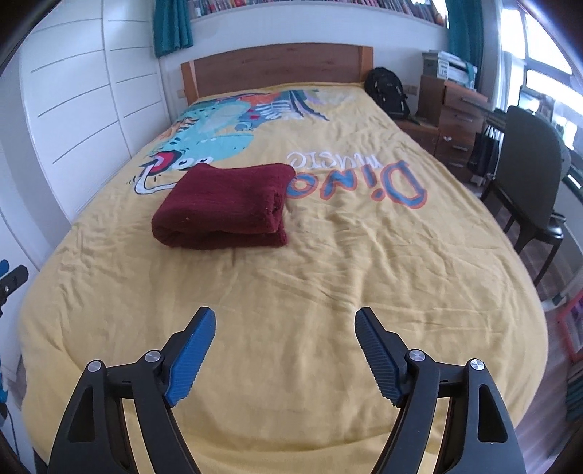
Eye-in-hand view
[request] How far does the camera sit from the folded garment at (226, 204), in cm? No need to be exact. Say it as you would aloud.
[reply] Thirty-five centimetres
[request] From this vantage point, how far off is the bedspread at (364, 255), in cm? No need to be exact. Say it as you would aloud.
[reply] Thirty-five centimetres
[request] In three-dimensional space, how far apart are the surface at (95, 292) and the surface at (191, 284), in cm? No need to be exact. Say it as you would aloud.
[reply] Twenty-four centimetres
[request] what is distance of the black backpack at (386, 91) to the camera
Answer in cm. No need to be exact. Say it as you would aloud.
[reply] One hundred twenty-one centimetres
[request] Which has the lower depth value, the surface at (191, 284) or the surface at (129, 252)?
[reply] The surface at (191, 284)
